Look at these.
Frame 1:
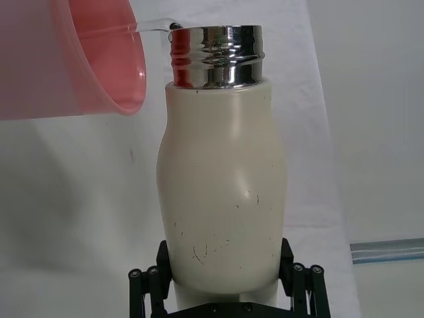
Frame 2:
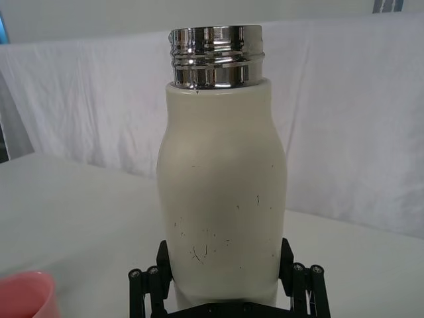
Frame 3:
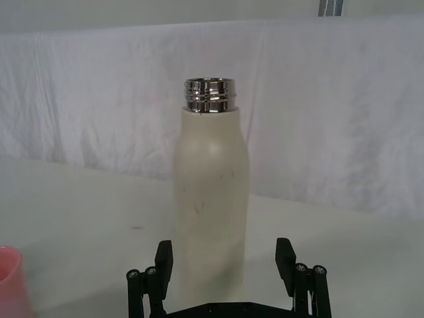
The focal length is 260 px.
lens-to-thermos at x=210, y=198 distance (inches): 8.0
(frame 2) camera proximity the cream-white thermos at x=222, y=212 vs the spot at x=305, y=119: cream-white thermos at x=222, y=212
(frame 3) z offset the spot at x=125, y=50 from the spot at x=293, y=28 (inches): 4.5
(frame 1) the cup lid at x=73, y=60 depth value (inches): 3.3
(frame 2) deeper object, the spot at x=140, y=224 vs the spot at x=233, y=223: spot at x=140, y=224
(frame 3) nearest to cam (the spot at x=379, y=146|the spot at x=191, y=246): spot at x=191, y=246
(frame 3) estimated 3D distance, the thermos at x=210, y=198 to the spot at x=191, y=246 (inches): 2.0
